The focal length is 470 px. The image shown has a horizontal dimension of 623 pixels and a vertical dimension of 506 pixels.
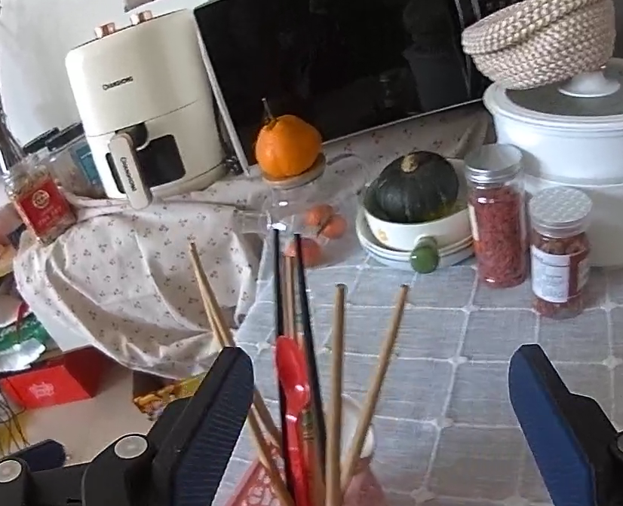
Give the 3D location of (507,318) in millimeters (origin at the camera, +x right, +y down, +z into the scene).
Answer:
(192, 67, 429)

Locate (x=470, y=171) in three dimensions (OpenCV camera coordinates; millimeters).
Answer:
(146, -76, 408)

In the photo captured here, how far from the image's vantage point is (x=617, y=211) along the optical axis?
0.370 m

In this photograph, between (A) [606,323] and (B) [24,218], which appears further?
(B) [24,218]

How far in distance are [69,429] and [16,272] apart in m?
0.429

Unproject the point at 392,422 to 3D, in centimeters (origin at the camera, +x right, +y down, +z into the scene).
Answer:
(6.7, 14.8, 38.1)

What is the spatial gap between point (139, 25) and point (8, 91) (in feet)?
1.687

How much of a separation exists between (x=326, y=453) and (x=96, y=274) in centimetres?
60.5

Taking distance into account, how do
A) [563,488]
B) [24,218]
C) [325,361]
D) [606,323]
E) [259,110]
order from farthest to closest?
[24,218]
[259,110]
[325,361]
[606,323]
[563,488]

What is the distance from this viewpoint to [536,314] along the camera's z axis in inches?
16.49

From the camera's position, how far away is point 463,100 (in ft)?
2.012

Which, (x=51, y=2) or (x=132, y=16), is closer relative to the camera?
(x=132, y=16)

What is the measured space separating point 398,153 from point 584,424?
0.624 m

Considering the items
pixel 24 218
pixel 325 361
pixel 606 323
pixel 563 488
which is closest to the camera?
pixel 563 488

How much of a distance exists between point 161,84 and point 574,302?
0.618 metres

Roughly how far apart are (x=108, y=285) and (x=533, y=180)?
2.154ft

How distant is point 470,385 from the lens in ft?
1.258

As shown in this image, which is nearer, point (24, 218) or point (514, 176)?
point (514, 176)

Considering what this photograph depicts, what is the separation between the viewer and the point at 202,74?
692 millimetres

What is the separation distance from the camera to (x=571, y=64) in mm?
360

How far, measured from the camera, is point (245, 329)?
21.61 inches

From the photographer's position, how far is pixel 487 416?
351 mm

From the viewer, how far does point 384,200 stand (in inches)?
20.87
